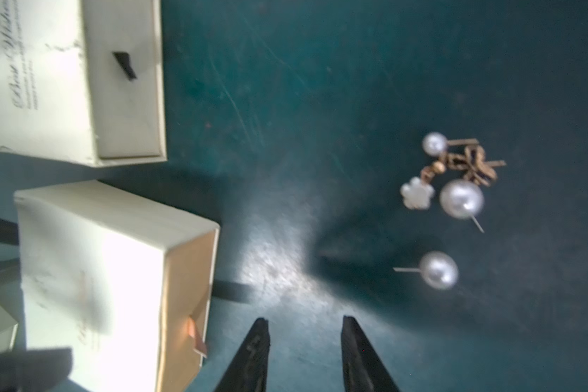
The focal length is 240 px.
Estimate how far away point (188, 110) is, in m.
0.125
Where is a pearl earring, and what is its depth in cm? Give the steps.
Location: (438, 267)
Endpoints: (423, 279), (435, 251)
Size in the image = √((435 − 423)² + (279 − 251)²) = 30 px
Actual size ≈ 1.2 cm
Distance from the camera = focal length × actual size / size in the image = 240 × 1.2 / 30 = 9.6 cm
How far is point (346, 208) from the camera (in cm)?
11.0
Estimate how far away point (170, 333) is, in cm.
10.9
